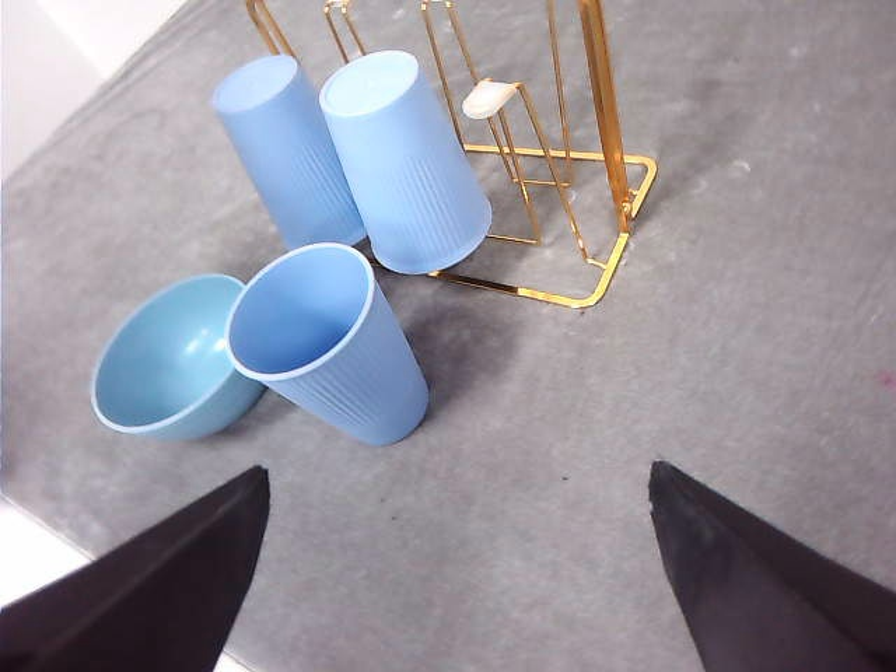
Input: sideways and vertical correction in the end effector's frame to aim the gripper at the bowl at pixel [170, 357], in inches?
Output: Left by 7.9 in, down by 4.0 in.
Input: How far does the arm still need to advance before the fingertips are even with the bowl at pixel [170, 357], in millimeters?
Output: Approx. 301 mm.
